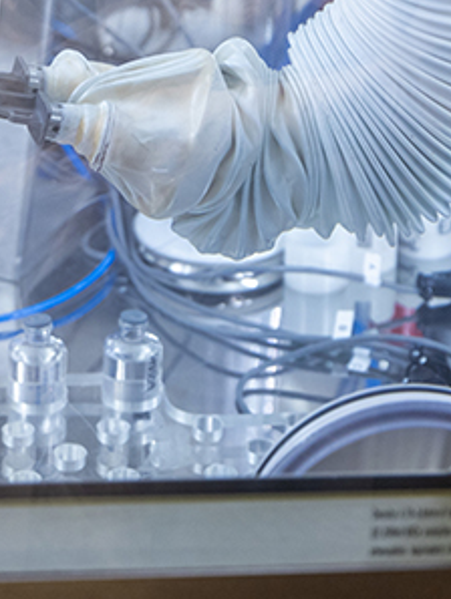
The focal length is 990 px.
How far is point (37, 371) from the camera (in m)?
0.677
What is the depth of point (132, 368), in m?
0.709
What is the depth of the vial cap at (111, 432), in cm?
68.5
